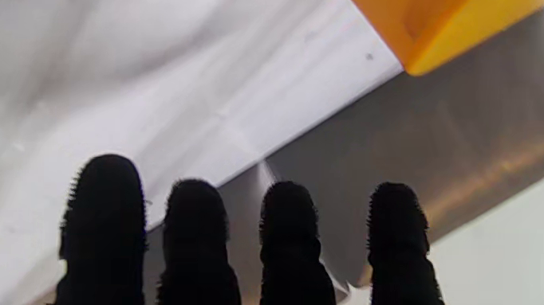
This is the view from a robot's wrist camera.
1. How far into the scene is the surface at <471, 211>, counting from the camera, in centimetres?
44.6 centimetres
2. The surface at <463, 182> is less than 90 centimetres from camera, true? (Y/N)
Y
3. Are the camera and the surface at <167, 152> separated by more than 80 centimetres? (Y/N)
N
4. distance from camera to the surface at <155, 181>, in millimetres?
360 millimetres
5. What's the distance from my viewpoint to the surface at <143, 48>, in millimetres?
192 millimetres
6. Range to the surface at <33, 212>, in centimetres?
28.4 centimetres
